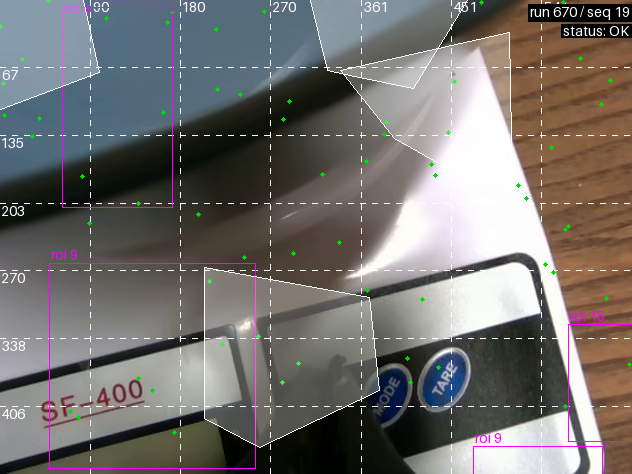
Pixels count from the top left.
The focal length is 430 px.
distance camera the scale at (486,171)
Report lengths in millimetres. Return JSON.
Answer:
{"result_mm": 105}
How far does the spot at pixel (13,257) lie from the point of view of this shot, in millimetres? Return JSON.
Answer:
{"result_mm": 102}
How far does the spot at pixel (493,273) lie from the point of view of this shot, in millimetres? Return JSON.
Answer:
{"result_mm": 101}
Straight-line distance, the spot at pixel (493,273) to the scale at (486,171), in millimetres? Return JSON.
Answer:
{"result_mm": 25}
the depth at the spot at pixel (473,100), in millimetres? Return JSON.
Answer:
{"result_mm": 109}
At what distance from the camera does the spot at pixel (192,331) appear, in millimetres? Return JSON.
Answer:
{"result_mm": 98}
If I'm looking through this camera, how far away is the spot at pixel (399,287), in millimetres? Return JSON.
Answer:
{"result_mm": 100}
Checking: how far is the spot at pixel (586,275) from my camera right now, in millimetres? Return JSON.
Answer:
{"result_mm": 122}
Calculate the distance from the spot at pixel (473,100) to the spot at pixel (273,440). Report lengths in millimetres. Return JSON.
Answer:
{"result_mm": 92}
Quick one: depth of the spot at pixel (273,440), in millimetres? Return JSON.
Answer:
{"result_mm": 62}
